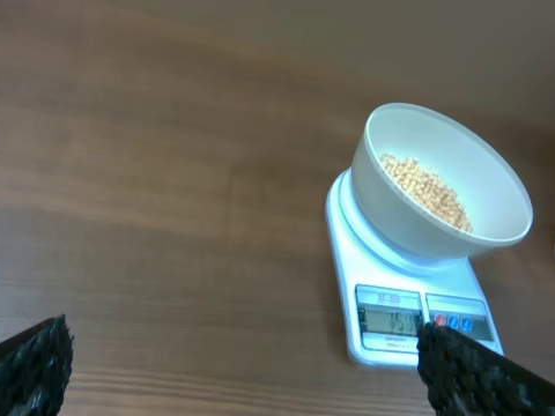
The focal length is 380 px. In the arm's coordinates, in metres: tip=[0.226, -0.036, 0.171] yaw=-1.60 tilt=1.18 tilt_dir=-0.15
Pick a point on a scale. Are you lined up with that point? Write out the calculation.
Scale: at (406, 290)
Spot straight below the gripper: below the picture
Offset right in the picture: about 0.190 m
Offset up in the picture: about 0.129 m
Picture right, in the arm's axes = (cos(yaw), sin(yaw)) = (cos(-1.60), sin(-1.60)) = (-0.029, -1.000)
Picture up, in the arm's axes = (-sin(yaw), cos(yaw)) = (1.000, -0.029)
Move = offset right * picture right + offset up * picture up = 0.190 * (-0.029, -1.000) + 0.129 * (1.000, -0.029) = (0.123, -0.194) m
New position = tip + move = (0.226, -0.036) + (0.123, -0.194) = (0.349, -0.230) m
Distance to move = sqrt(0.123^2 + (-0.194)^2) = 0.230 m
Lined up (within 0.02 m)? 0.230 >= 0.02, so no
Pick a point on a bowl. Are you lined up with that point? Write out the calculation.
Bowl: at (408, 132)
Spot straight below the gripper: below the picture
Offset right in the picture: about 0.202 m
Offset up in the picture: about 0.289 m
Picture right, in the arm's axes = (cos(yaw), sin(yaw)) = (cos(-1.60), sin(-1.60)) = (-0.029, -1.000)
Picture up, in the arm's axes = (-sin(yaw), cos(yaw)) = (1.000, -0.029)
Move = offset right * picture right + offset up * picture up = 0.202 * (-0.029, -1.000) + 0.289 * (1.000, -0.029) = (0.283, -0.210) m
New position = tip + move = (0.226, -0.036) + (0.283, -0.210) = (0.509, -0.246) m
Distance to move = sqrt(0.283^2 + (-0.210)^2) = 0.352 m
Lined up (within 0.02 m)? 0.352 >= 0.02, so no
